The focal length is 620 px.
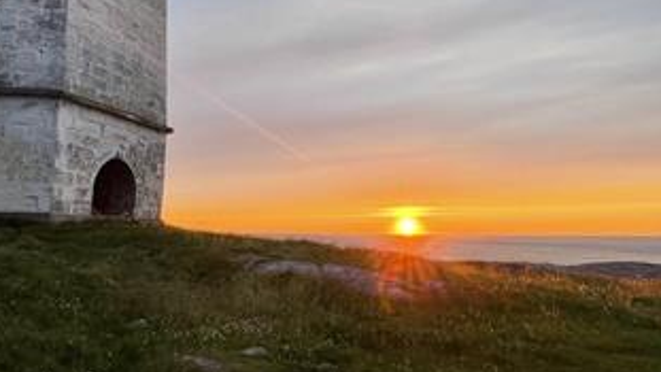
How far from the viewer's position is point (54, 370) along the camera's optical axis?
8.56m

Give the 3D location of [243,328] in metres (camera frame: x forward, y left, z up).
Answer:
(10.59, 1.51, -2.38)

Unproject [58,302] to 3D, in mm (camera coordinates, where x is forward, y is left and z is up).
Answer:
(11281, 5062, -2149)

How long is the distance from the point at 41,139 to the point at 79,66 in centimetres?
291

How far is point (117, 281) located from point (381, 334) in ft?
19.8

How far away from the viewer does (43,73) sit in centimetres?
1893

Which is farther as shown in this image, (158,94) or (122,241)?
(158,94)

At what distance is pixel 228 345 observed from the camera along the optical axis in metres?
9.82

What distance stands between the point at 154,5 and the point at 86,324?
58.1ft

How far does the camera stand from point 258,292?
13.1 m

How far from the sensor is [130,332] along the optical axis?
409 inches

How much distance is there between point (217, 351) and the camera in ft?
31.1

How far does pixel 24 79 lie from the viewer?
18.8 metres

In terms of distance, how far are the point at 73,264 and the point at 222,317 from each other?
196 inches

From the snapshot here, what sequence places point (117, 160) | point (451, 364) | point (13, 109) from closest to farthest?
point (451, 364) < point (13, 109) < point (117, 160)

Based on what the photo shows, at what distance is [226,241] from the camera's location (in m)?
18.7

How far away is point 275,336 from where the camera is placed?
10274mm

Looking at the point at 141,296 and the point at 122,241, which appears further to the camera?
the point at 122,241

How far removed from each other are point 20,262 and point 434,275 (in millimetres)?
10154

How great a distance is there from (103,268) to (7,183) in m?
6.69

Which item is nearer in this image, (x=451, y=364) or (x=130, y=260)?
(x=451, y=364)

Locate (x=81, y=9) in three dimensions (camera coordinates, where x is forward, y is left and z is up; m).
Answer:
(20.03, 8.55, 6.04)

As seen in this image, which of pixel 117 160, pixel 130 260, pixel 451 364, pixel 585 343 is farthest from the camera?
pixel 117 160
